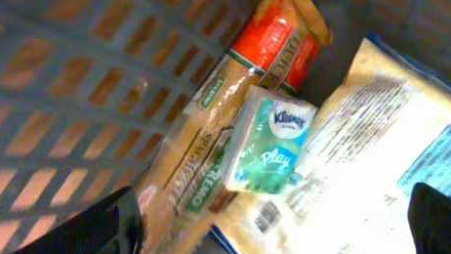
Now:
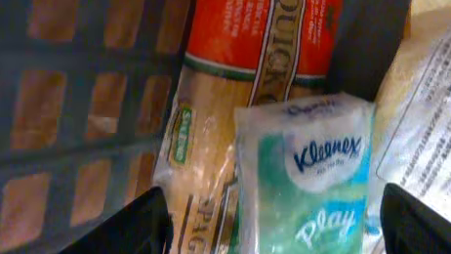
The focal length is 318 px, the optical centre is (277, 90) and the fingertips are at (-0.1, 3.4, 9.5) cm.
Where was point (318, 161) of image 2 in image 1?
[284, 121]
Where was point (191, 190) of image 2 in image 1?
[202, 125]
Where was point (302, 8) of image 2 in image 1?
[298, 49]
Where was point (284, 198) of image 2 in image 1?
[263, 132]
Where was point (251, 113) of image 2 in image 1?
[258, 89]
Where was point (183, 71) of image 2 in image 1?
[225, 57]
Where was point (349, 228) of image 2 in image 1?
[285, 167]
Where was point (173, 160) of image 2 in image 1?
[200, 104]
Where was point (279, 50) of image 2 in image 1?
[280, 65]
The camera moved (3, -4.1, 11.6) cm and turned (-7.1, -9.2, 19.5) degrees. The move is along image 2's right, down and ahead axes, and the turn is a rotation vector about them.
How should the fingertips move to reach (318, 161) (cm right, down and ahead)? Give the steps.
Same point in image 1: (284, 121)
Lens distortion: small
Corrected for the turn = (284, 121) rotated by (7.1, 9.2, -19.5) degrees = (338, 69)
Parallax in y = 69 - 161 = -92 px
Pixels from centre = 69 - 90 = -21 px
Depth = (focal length * move down - pixels from centre * move ahead) / parallax = (318 * (-4.1) - (-21) * 11.6) / (-92) = (-1303.8 - (-243.6)) / (-92) = -1060.2 / (-92) = 11.5 cm
Right of the camera = (x - centre x) * depth / focal length = (318 - 277) * 11.5 / 318 = 1.5 cm
Down from the camera = (y - centre y) * depth / focal length = (161 - 90) * 11.5 / 318 = 2.6 cm
Offset = (right, down, depth) - fingertips = (1.5, 2.6, 11.5) - (-0.1, 3.4, 9.5) = (1.6, -0.8, 2.0) cm
Would closing now pinch that exact spot? no
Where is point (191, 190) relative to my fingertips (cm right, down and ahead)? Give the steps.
Same point in image 1: (202, 125)
Lens distortion: small
Corrected for the turn = (202, 125) rotated by (7.1, 9.2, -19.5) degrees = (263, 100)
Parallax in y = 100 - 190 = -90 px
Pixels from centre = 100 - 90 = 10 px
Depth = (focal length * move down - pixels from centre * move ahead) / parallax = (318 * (-4.1) - 10 * 11.6) / (-90) = (-1303.8 - 116) / (-90) = -1419.8 / (-90) = 15.8 cm
Right of the camera = (x - centre x) * depth / focal length = (191 - 277) * 15.8 / 318 = -4.3 cm
Down from the camera = (y - centre y) * depth / focal length = (190 - 90) * 15.8 / 318 = 5.0 cm
Offset = (right, down, depth) - fingertips = (-4.3, 5.0, 15.8) - (-0.1, 3.4, 9.5) = (-4.2, 1.6, 6.3) cm
Would closing now pinch that exact spot? no
